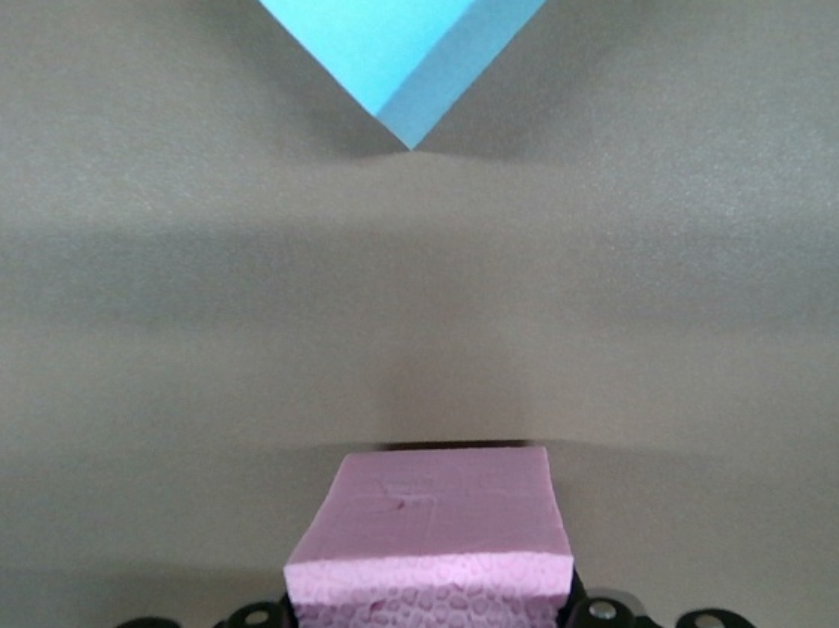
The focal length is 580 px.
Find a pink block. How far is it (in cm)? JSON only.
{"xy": [429, 569], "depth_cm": 11.4}
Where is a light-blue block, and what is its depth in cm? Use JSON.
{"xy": [406, 46], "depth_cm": 10.7}
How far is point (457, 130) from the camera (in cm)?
16.5
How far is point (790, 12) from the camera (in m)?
0.158
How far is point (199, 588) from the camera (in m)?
0.196
